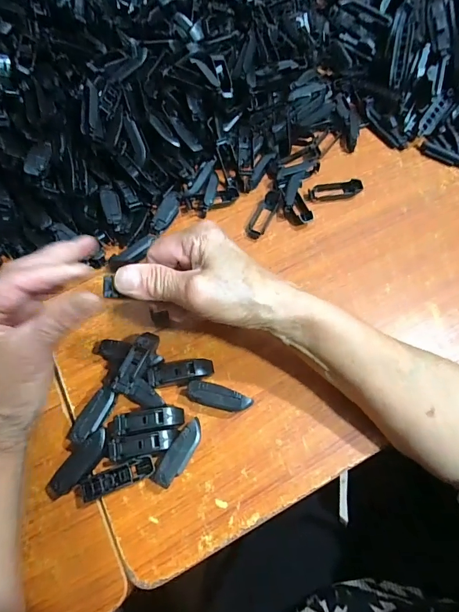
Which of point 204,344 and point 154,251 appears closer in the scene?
point 154,251

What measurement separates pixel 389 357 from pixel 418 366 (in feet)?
0.07

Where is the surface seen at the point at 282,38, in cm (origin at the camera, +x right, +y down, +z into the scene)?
(6.1, -30.7, 42.7)

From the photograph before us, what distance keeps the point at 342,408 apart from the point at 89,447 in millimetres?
206

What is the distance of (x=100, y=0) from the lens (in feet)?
1.33

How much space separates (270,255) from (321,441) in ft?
0.59

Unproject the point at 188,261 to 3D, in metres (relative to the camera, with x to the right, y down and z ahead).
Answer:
(-0.030, -0.032, 0.269)

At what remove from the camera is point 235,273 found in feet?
0.82

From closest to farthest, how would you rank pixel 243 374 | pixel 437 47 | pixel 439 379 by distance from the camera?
1. pixel 439 379
2. pixel 243 374
3. pixel 437 47

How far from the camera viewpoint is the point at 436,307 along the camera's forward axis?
0.35 meters

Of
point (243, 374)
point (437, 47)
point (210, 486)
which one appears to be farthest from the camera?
point (437, 47)

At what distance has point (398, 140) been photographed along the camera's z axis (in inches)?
16.80

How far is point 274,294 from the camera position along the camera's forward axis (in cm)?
25.4

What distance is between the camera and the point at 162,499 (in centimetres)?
29.0

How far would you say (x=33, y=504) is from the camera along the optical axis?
0.956 feet

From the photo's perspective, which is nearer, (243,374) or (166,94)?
(243,374)

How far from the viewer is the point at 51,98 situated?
0.35 metres

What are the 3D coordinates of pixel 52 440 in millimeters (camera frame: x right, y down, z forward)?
(-147, 112, 310)

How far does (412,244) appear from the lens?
0.38m

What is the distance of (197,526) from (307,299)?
0.622 ft

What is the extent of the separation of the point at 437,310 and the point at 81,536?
35.9cm

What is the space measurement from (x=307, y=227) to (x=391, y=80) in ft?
0.70

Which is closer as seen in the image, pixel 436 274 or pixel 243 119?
pixel 436 274
